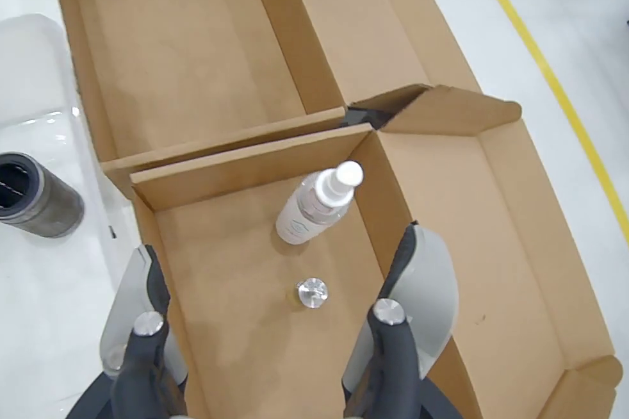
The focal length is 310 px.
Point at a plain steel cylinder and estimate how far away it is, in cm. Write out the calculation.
Pixel: (13, 189)
Edge pixels: (17, 227), (40, 164)
Size in the image = √((40 - 17)² + (227 - 164)²) = 67 px
Real size ≈ 5.0 cm
Distance = focal length · real size / size in the image = 310 · 5.0 / 67 = 23.1 cm
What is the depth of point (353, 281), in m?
0.31
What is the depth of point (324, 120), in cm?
26.7
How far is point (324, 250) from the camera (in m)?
0.31
